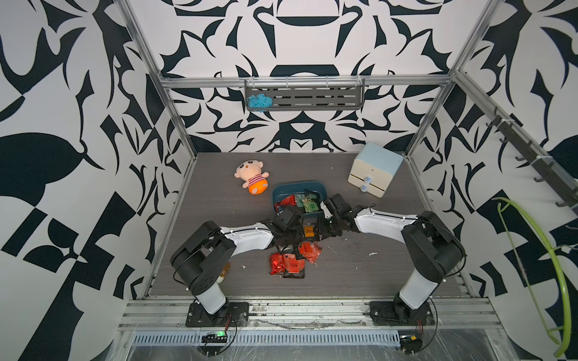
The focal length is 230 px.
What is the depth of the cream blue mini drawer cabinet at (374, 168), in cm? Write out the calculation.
True span ≈ 20.7 cm
Opposite edges: (363, 189), (385, 148)
Span in the image = sqrt((385 - 363)^2 + (189 - 148)^2) = 47 px
Distance from the camera = focal length * true span / span in the image = 230 * 20.7 / 47 = 101.3 cm
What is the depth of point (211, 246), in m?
0.518
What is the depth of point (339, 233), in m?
0.857
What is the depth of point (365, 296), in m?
0.798
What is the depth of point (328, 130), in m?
1.161
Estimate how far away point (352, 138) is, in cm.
120.4
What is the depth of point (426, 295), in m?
0.581
